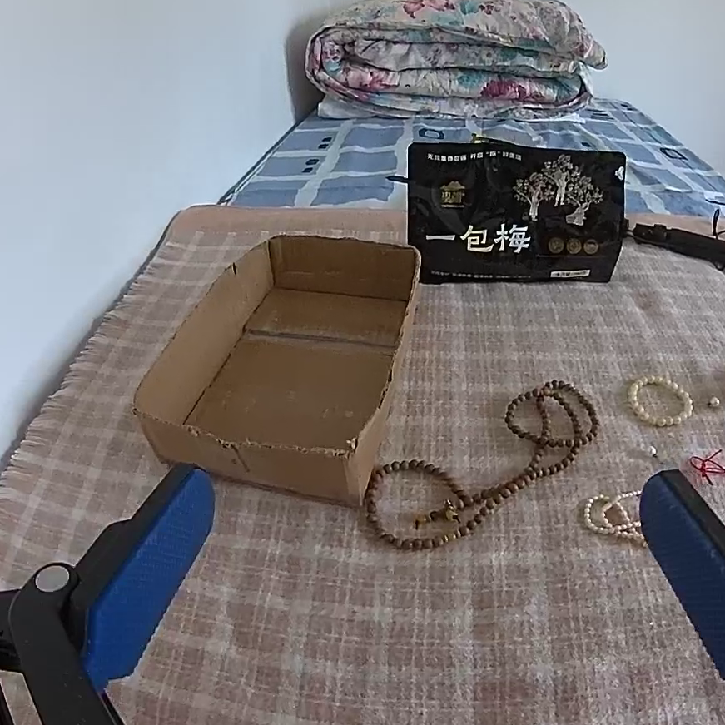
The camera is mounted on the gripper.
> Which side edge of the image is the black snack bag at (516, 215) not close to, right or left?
left
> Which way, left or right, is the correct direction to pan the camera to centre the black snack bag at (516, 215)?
right
